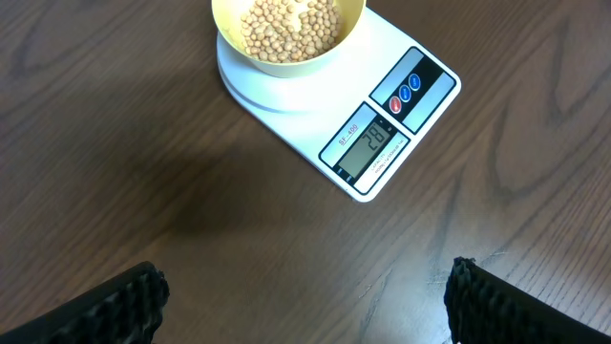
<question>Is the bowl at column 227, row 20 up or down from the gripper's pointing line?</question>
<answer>Go up.</answer>
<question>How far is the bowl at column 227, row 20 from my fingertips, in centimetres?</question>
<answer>The bowl at column 227, row 20 is 23.0 centimetres away.</answer>
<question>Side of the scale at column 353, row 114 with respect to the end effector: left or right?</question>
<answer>From what I can see, right.</answer>
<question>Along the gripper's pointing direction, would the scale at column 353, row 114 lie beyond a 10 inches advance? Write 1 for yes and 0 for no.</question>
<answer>0</answer>
